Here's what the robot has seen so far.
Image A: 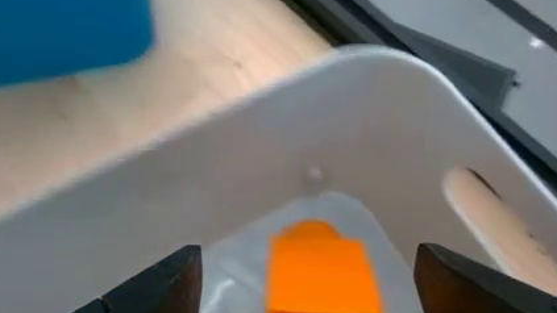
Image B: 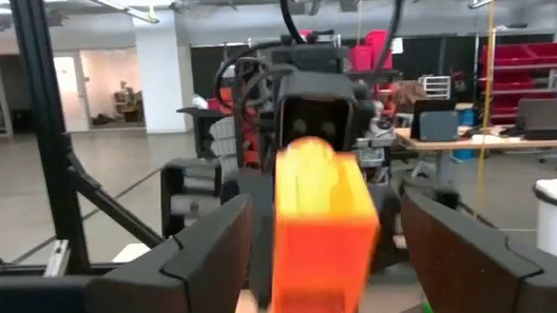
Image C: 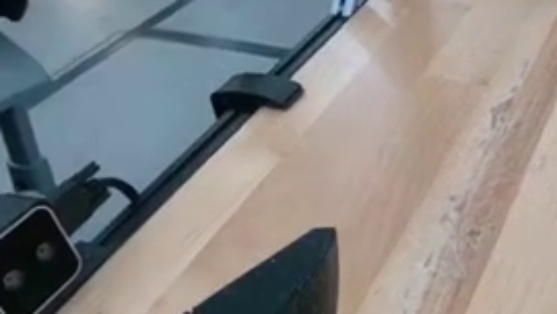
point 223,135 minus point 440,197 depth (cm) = 8.8
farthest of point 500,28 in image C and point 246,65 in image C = point 246,65 in image C
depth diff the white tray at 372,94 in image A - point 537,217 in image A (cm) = 2.3
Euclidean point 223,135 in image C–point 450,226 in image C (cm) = 16.8
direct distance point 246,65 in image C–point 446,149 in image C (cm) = 184.0
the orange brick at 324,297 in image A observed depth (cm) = 11.2
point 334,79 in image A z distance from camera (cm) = 12.4
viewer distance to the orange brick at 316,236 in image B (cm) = 11.0
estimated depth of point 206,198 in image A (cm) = 14.1
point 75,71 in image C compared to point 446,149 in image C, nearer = point 446,149 in image C
